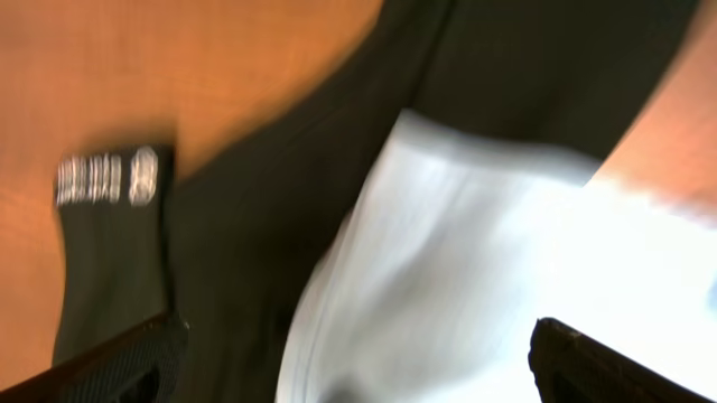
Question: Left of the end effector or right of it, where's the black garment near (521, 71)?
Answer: Right

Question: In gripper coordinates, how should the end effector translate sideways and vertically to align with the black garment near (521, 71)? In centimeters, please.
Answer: 8.8 cm right, 5.0 cm up

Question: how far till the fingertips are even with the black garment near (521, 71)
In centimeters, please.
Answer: 13.7 cm

